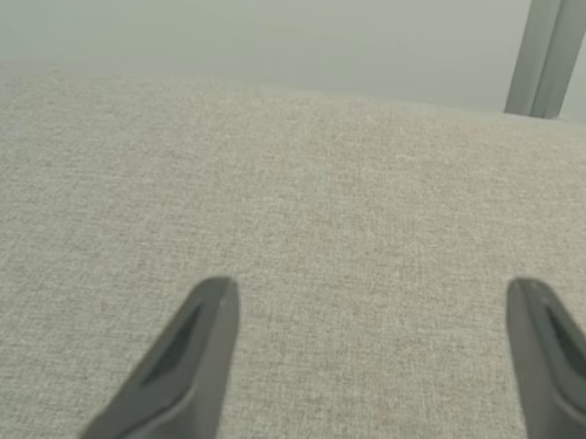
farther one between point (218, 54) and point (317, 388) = Point (218, 54).
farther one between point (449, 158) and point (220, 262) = Point (449, 158).
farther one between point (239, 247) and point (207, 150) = Point (207, 150).
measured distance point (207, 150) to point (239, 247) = 9.2 cm.
